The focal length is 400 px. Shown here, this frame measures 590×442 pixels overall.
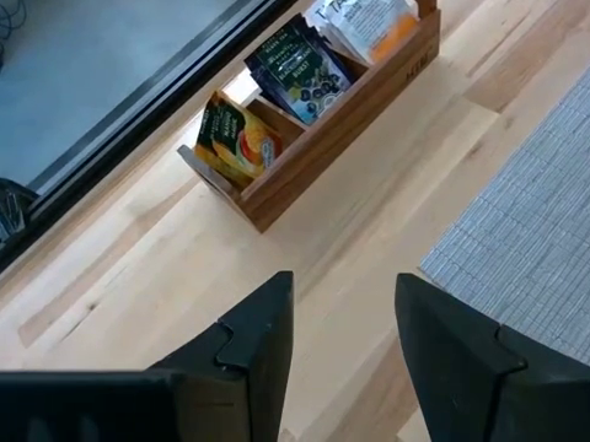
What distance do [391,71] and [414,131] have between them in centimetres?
5.5

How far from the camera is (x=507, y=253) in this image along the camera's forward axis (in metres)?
0.275

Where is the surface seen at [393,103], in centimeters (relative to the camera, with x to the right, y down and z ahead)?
(9.1, -10.8, 36.2)

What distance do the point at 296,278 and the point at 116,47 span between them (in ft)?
7.753

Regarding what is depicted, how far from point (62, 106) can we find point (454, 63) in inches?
87.84

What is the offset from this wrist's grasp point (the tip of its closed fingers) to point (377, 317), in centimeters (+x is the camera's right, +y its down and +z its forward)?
(4.4, 4.9, 17.4)

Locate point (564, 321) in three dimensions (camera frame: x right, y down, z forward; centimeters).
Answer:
(17.4, 6.5, 24.6)

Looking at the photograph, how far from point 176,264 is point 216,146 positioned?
11.3 cm

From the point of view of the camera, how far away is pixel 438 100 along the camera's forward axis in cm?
35.1

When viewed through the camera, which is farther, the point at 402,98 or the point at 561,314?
the point at 402,98

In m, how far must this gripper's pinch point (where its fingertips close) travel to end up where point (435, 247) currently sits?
0.204

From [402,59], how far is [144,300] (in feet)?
0.994

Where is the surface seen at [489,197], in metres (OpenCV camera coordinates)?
(0.150, -0.018, 0.298)

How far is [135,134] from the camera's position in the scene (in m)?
0.427

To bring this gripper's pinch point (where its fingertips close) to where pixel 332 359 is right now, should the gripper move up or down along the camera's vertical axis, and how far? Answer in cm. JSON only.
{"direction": "down", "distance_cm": 7.7}

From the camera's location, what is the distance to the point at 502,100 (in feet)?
1.090

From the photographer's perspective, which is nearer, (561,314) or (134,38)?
(561,314)

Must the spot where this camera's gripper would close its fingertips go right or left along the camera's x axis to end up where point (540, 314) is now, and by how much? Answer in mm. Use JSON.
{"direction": "right", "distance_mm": 146}

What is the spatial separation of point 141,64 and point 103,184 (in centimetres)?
193.8

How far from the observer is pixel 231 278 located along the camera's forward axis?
1.082 ft

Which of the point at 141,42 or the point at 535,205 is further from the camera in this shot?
the point at 141,42

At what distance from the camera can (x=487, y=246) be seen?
282 mm

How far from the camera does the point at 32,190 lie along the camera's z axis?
0.423 meters

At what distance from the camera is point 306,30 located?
330 mm

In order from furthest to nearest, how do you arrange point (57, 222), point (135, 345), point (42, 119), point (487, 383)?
point (42, 119)
point (57, 222)
point (135, 345)
point (487, 383)

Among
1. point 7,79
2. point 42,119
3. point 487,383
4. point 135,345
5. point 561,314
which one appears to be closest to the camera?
point 487,383

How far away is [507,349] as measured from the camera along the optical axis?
0.209ft
